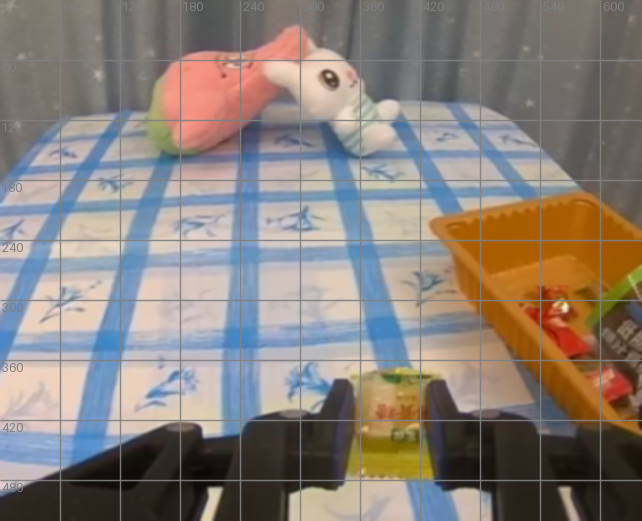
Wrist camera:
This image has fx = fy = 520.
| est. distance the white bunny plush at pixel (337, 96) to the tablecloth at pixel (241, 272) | 276 mm |
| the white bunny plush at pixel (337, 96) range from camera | 635 mm |
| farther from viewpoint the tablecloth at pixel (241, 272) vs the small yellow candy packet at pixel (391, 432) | the tablecloth |
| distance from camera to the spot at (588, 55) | 880 mm |
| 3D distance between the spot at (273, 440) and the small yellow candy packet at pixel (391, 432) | 50 mm |
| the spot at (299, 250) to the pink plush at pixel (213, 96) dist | 254 mm |
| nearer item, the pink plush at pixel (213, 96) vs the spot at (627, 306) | the spot at (627, 306) |
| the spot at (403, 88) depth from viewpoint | 890 mm |
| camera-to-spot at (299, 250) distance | 526 mm |
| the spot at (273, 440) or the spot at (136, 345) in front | the spot at (273, 440) |
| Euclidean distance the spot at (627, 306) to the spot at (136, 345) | 372 mm |
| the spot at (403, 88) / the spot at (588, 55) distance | 399 mm |
